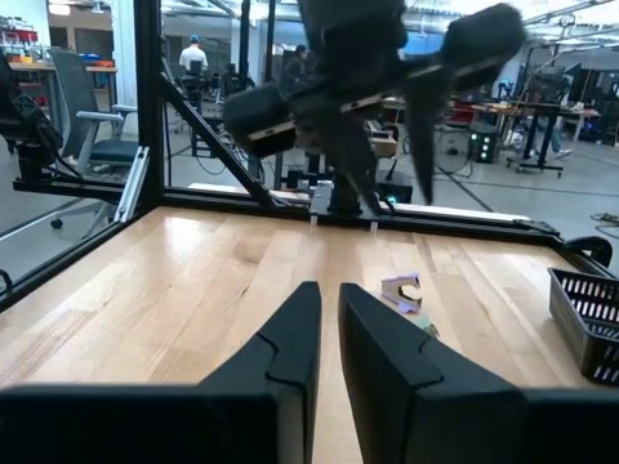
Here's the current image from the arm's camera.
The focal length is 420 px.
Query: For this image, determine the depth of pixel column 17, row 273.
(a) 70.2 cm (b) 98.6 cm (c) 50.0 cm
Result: c
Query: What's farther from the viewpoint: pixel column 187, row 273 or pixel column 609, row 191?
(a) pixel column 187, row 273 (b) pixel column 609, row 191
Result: b
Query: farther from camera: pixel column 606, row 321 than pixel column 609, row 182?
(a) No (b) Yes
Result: a
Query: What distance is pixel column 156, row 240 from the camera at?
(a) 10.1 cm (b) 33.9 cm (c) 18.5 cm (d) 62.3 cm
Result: d
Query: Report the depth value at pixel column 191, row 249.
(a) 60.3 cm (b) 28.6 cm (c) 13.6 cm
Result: a
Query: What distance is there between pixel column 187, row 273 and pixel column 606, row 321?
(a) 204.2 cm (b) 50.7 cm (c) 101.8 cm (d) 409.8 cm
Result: b
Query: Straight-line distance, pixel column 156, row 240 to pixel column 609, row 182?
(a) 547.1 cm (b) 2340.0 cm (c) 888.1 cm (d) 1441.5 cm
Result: a
